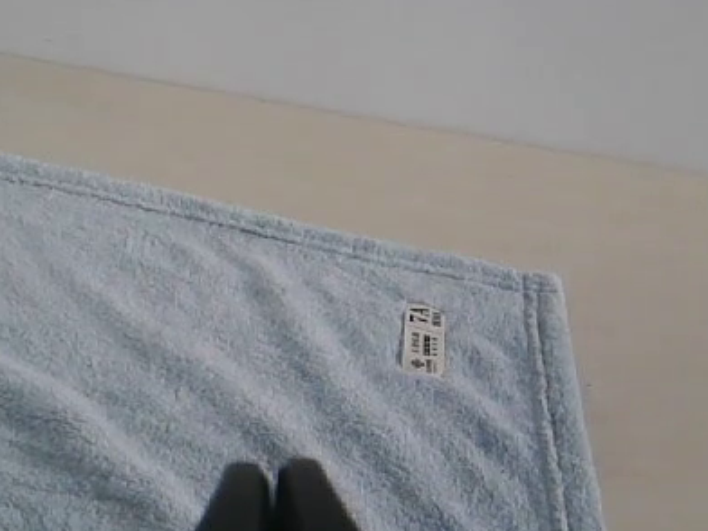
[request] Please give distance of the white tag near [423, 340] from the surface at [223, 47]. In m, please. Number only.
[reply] 0.319
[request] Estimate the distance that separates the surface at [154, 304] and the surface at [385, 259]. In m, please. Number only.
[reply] 0.138
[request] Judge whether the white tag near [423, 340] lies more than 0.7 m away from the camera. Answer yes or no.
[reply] No
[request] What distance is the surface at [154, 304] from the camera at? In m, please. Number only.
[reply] 0.429
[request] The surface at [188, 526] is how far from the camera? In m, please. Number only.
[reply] 0.324
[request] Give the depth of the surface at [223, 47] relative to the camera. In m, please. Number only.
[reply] 0.663
